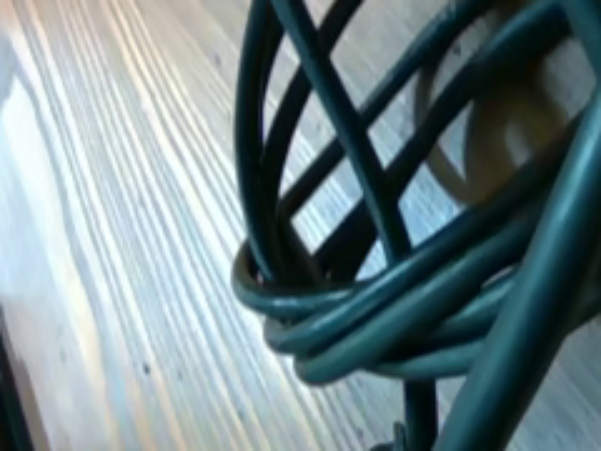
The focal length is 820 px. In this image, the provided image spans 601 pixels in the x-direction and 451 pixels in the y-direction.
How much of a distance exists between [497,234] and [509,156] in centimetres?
8.1

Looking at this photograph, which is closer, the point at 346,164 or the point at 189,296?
the point at 346,164

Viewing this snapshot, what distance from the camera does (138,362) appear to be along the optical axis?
34.6cm

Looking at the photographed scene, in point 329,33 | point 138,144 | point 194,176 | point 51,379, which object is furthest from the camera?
point 51,379

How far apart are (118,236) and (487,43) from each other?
0.222 meters

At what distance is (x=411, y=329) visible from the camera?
0.381ft

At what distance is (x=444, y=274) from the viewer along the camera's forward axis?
11.1 cm

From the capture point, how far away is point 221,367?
0.290m

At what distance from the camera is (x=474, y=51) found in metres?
0.191

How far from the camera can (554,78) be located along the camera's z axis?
0.171 meters

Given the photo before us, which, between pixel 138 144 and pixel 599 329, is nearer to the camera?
pixel 599 329

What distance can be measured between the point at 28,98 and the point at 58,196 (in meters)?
0.074

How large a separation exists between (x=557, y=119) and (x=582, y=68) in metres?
0.012

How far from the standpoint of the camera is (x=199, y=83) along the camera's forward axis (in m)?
0.306

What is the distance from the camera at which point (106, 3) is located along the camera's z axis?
1.243 ft

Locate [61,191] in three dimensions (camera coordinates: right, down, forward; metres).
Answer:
(-0.114, -0.017, 0.420)

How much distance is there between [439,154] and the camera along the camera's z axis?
0.201 metres

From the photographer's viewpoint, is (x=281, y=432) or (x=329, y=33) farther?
(x=281, y=432)

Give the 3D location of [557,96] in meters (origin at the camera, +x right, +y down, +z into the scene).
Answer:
(0.056, -0.028, 0.170)

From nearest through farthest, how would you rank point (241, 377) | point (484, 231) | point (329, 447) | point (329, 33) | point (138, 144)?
point (484, 231)
point (329, 33)
point (329, 447)
point (241, 377)
point (138, 144)

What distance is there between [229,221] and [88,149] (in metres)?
0.133

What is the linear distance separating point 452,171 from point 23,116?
13.21 inches

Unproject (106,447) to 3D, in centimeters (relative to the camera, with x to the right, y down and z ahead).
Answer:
(-8.1, 9.5, 37.2)
